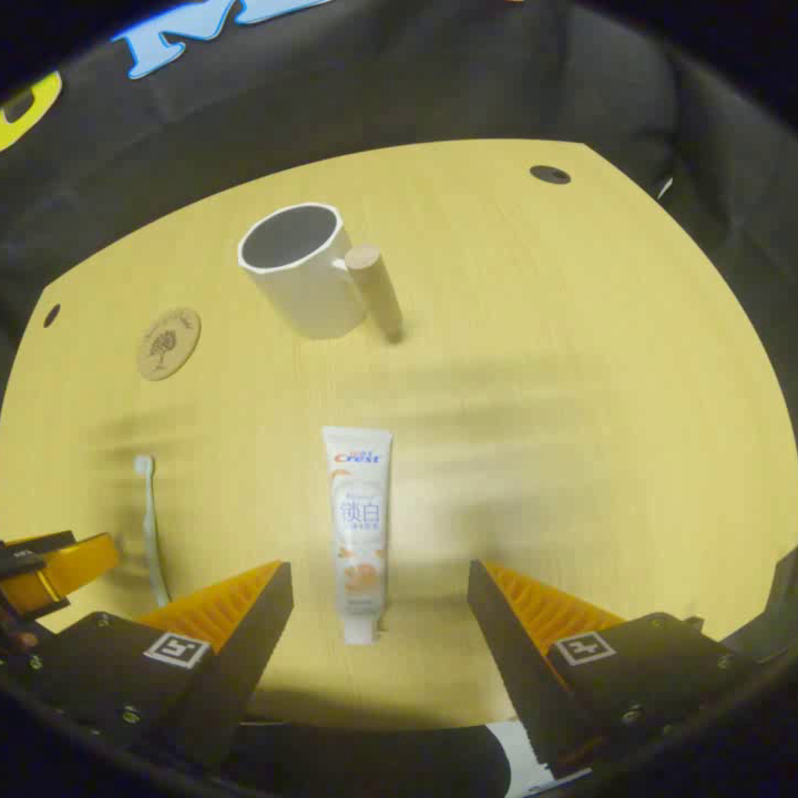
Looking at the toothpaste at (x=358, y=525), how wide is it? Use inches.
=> 1.4 inches
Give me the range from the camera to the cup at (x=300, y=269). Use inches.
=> 8.4 inches
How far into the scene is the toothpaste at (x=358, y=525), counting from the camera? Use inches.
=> 8.5 inches
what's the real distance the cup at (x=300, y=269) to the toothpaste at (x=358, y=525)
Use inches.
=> 7.6 inches
